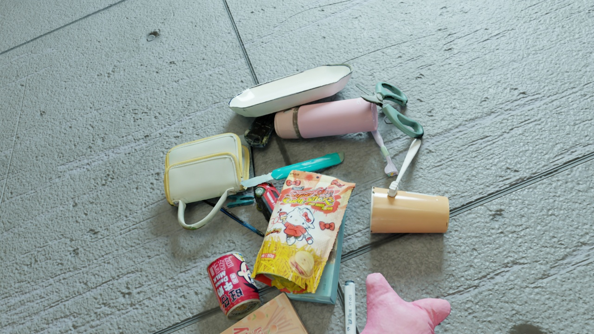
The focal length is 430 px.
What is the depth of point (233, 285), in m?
0.677
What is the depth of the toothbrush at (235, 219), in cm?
81.7
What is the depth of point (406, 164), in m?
0.731
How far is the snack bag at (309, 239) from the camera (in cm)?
68.7
